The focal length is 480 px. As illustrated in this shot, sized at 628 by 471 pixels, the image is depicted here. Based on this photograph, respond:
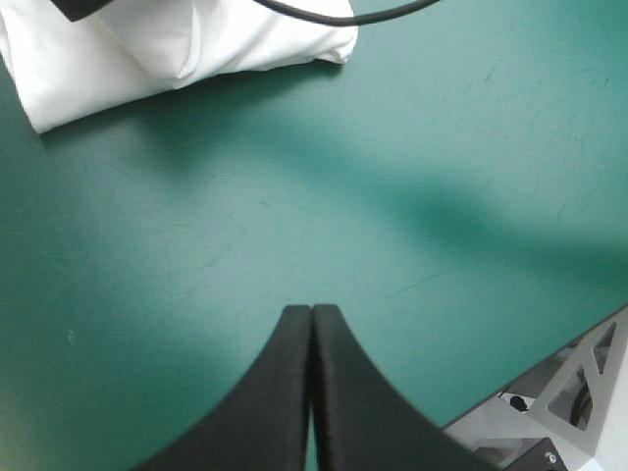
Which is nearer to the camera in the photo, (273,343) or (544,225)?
(273,343)

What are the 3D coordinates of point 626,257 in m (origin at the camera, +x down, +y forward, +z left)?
(0.039, 0.412, -0.266)

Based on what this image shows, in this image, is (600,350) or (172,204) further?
(600,350)

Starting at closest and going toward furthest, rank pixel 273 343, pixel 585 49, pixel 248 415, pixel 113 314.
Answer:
pixel 248 415, pixel 273 343, pixel 113 314, pixel 585 49

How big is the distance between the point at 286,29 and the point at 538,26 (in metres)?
0.26

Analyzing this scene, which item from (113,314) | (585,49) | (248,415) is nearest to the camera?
(248,415)

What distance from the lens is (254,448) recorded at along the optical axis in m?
0.06

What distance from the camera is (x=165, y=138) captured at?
351 millimetres

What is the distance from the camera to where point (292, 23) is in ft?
1.17

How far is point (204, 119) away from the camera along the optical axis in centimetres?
36.2

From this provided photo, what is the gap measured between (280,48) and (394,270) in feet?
0.61

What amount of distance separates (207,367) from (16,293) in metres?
0.13

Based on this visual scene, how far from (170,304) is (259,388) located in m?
0.26

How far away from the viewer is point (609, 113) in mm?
449

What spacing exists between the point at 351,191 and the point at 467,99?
0.14 m

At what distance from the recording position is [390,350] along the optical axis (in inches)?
13.66

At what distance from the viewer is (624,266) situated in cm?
41.0

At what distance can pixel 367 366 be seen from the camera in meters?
0.09

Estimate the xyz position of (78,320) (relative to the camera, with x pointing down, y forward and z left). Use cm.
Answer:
(6.9, 30.9, 14.6)

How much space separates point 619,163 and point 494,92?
131mm

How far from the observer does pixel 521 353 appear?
0.37 metres

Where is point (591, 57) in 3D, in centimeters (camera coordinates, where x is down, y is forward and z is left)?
(-14.5, 46.2, -26.5)

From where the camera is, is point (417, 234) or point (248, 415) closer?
point (248, 415)
